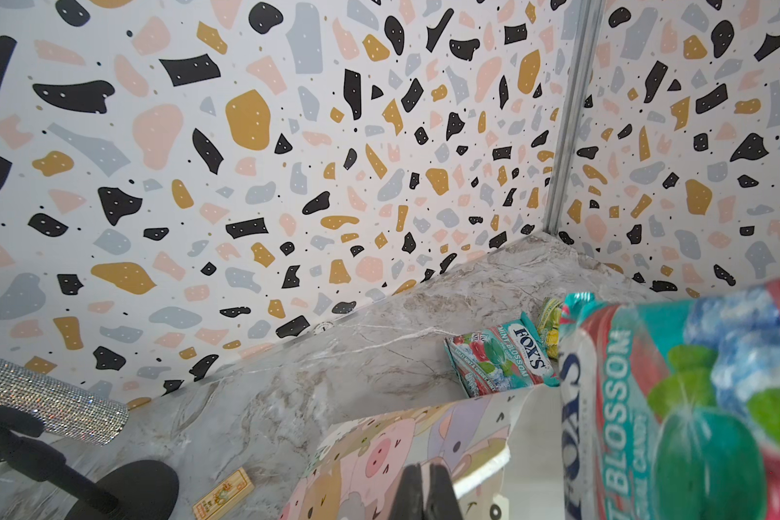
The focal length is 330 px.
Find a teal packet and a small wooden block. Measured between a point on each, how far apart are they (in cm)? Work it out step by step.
Teal packet: at (499, 357), depth ≈ 48.9 cm
Small wooden block: at (230, 493), depth ≈ 39.0 cm
Difference across the image ≈ 37.0 cm
Depth difference = 48.9 − 39.0 = 9.9 cm
Straight-line distance = √(difference across the image² + depth difference²) = √(37.0² + 9.9²) = 38.3 cm
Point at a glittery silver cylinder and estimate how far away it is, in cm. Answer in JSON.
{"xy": [81, 416], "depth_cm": 29.3}
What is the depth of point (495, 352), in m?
0.496
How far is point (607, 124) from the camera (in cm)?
66.9
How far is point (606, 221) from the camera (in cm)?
74.3
